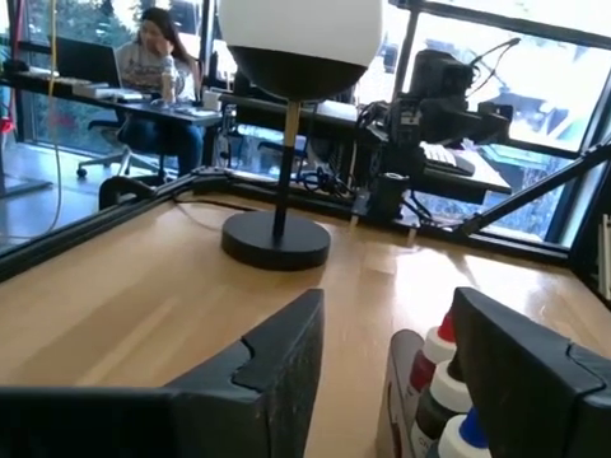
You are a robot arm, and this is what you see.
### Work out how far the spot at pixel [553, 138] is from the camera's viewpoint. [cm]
around 321.3 cm

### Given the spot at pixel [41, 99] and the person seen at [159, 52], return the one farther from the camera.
the spot at pixel [41, 99]

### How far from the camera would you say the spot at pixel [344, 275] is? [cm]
around 56.1 cm

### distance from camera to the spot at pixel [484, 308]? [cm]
around 8.4 cm

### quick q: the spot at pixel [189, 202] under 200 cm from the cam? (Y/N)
Y

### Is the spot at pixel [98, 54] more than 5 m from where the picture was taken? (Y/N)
N

